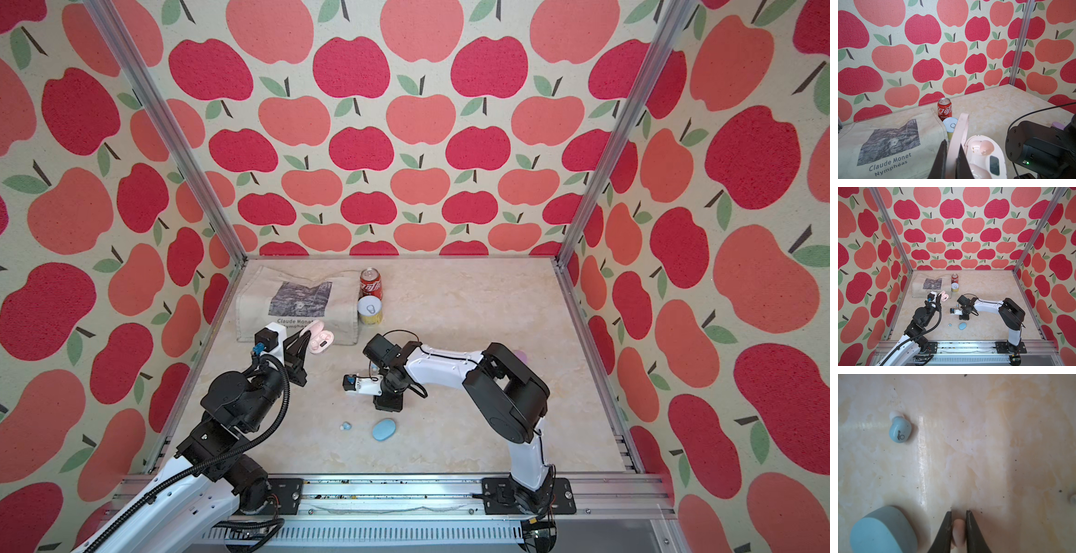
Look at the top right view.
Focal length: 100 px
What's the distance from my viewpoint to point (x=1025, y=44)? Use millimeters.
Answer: approx. 791 mm
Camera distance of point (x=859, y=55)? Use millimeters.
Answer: approx. 430 mm
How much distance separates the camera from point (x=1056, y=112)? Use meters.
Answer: approx. 0.581 m
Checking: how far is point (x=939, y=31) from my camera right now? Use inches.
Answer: approx. 21.7 in
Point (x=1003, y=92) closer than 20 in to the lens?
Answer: no
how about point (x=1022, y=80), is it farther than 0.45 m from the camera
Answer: yes
